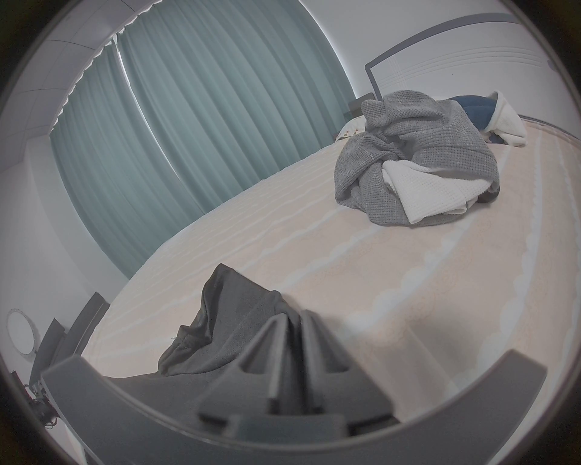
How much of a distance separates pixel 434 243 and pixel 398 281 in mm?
53

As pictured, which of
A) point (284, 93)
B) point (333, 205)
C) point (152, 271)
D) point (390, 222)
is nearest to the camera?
point (390, 222)

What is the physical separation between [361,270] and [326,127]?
1461 millimetres

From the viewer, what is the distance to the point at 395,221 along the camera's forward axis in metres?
0.144

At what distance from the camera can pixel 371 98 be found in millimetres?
914

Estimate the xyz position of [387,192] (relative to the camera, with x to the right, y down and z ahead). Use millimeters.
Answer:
(110, -45, 156)

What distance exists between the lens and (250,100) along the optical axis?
99.3 cm

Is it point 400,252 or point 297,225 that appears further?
point 297,225

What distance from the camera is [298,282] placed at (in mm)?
155

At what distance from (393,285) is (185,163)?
1532mm

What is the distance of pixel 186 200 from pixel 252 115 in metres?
0.920

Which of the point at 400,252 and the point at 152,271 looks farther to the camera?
the point at 152,271

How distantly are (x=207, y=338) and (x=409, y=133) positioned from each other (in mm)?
307

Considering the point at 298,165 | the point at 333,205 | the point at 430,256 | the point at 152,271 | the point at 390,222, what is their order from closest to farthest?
1. the point at 430,256
2. the point at 390,222
3. the point at 333,205
4. the point at 152,271
5. the point at 298,165

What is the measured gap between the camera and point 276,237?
256 millimetres

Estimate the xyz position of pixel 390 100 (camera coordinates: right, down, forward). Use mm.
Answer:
(135, -177, 149)

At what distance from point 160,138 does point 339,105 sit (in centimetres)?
161.2

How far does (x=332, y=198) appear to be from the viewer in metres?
0.277

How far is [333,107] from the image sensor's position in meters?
1.145

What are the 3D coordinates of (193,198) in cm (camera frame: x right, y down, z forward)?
(-86.1, -30.4, 125.3)

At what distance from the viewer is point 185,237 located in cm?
72.4

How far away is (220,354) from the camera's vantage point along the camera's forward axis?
0.345 feet

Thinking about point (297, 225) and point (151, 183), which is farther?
point (151, 183)
